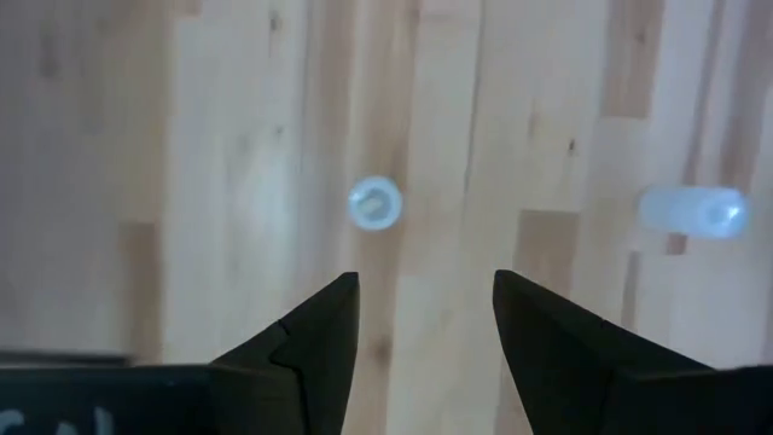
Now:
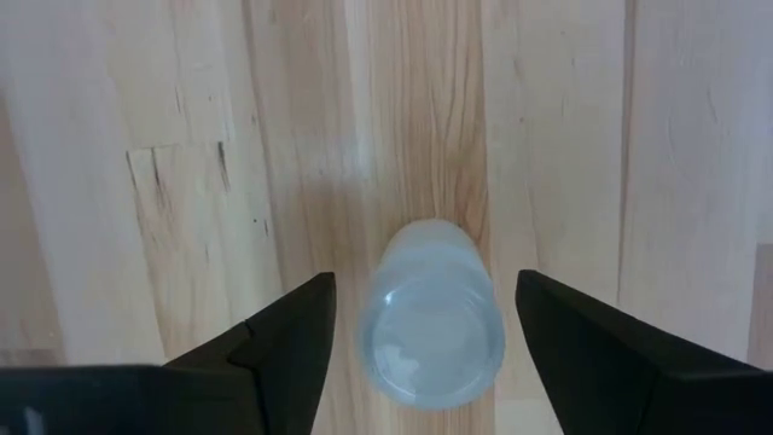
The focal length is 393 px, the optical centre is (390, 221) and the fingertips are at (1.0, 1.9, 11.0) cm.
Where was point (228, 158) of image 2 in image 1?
[283, 137]
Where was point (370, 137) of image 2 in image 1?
[355, 136]
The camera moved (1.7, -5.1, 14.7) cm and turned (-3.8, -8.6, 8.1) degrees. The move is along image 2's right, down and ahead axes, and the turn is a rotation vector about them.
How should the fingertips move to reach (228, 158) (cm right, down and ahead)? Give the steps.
In image 1: (283, 137)
Lens distortion: small
Corrected for the turn = (283, 137) rotated by (3.8, 8.6, -8.1) degrees = (331, 124)
Disparity in x = 331 - 228 = 103 px
Pixels from centre = 331 - 390 = -59 px
Depth = (focal length × move right - pixels from centre × move ahead) / disparity = (393 × 1.7 - (-59) × 14.7) / 103 = (668.1 - (-867.3)) / 103 = 1535.4 / 103 = 14.9 cm
Right of the camera = (x - centre x) × depth / focal length = (228 - 390) × 14.9 / 393 = -6.1 cm
Down from the camera = (y - centre y) × depth / focal length = (158 - 221) × 14.9 / 393 = -2.4 cm
From the fingertips = (right, down, depth) - fingertips = (-6.1, -2.4, 14.9) - (1.0, 1.9, 11.0) = (-7.1, -4.3, 3.9) cm
If I closed now, would that point be between the fingertips? no
